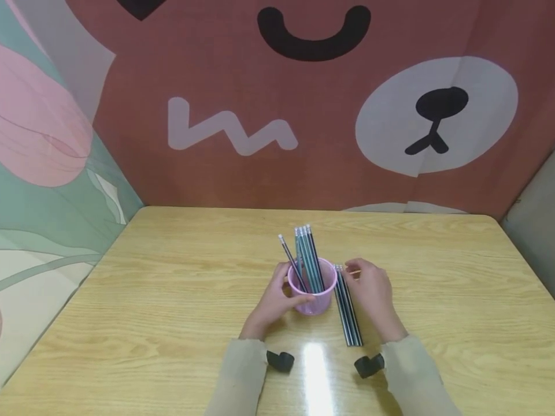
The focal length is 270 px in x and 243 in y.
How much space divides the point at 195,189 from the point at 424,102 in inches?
23.54

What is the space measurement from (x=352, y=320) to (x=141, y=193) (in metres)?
0.672

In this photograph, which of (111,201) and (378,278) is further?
(111,201)

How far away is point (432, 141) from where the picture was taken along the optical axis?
572mm

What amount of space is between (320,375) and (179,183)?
1.961ft

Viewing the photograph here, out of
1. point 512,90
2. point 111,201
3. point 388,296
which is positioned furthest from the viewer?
point 111,201

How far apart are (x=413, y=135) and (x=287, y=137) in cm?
27.6

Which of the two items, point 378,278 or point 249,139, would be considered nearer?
point 378,278

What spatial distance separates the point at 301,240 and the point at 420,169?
0.363 meters

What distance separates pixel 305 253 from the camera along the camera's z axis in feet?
1.705

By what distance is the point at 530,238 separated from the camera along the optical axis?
0.596 meters

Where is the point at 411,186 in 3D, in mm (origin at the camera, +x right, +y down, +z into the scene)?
(345, -61, 673)

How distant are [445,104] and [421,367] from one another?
1.695 feet

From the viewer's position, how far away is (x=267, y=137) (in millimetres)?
613

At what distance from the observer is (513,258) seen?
59.7 centimetres

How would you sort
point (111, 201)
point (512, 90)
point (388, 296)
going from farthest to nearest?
point (111, 201) → point (512, 90) → point (388, 296)

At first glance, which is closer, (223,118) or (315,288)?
(315,288)

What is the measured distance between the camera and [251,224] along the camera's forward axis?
0.745 meters

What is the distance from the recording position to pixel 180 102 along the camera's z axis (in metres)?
0.585

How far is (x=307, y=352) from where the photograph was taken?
0.474m

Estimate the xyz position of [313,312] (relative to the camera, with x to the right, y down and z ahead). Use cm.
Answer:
(7.1, 23.2, 54.0)

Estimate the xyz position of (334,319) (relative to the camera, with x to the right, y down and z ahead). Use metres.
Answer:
(0.112, 0.244, 0.528)

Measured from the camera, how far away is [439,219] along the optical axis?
0.716 meters
